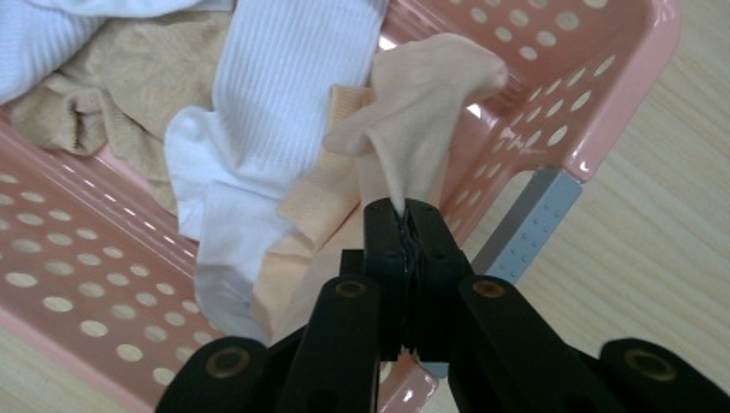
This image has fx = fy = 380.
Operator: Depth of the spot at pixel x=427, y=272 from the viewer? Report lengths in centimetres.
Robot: 7.6
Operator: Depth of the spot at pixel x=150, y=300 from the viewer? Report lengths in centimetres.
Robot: 16.3
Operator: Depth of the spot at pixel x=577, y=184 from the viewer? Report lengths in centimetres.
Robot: 12.0
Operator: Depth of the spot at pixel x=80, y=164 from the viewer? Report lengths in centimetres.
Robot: 19.4
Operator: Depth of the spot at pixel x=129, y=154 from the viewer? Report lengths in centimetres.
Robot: 17.9
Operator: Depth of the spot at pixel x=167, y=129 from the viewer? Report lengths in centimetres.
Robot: 16.7
